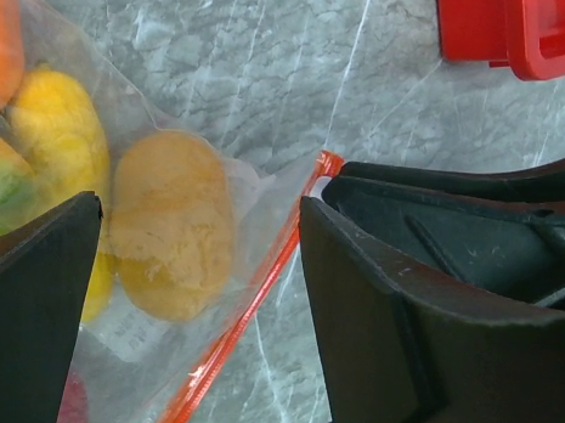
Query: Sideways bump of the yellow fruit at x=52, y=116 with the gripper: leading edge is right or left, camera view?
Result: left
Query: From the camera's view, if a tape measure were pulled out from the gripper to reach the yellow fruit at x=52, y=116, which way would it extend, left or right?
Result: left
